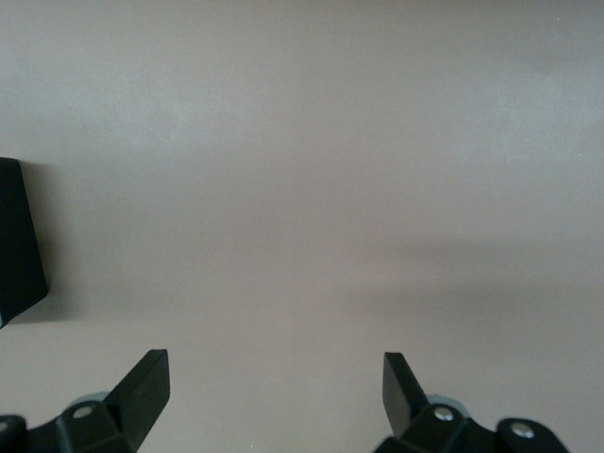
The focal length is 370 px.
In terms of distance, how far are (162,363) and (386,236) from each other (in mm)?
453

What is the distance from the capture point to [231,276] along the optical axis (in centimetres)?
57.2

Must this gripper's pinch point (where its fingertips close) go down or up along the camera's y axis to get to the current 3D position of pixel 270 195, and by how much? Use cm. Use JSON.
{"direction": "up", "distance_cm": 10.8}

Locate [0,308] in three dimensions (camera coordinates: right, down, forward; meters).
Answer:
(-0.396, 0.105, 0.472)

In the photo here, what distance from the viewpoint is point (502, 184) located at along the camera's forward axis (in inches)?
21.36

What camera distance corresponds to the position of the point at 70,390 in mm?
609

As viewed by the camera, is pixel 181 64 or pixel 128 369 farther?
pixel 128 369

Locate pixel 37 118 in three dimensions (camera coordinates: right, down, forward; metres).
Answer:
(-0.395, -0.162, 0.534)

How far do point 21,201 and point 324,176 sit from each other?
1.469 feet

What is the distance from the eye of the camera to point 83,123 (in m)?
0.535

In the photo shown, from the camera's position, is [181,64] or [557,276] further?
[557,276]

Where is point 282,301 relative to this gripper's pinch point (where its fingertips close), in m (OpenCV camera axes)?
(-0.024, 0.057, 0.414)

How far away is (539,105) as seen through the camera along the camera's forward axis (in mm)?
522

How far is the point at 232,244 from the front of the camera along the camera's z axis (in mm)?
564

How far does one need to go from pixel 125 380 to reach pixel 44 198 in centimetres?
55.6

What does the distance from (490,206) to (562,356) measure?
0.922ft

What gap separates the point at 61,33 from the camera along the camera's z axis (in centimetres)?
51.4

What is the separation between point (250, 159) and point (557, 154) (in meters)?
0.453

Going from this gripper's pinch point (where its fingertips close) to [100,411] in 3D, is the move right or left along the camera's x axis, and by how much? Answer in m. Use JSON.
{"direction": "left", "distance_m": 0.050}

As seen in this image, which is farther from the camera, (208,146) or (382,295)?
(382,295)

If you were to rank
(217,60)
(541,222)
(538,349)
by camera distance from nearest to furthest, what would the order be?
(217,60) < (541,222) < (538,349)

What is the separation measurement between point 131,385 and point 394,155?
484 mm

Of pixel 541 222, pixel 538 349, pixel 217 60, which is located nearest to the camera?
pixel 217 60

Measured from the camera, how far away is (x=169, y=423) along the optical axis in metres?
0.618

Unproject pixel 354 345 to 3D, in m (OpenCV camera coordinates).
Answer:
(0.081, 0.191, 0.589)

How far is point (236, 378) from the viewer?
1.976 feet

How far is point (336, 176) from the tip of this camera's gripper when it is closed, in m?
0.408
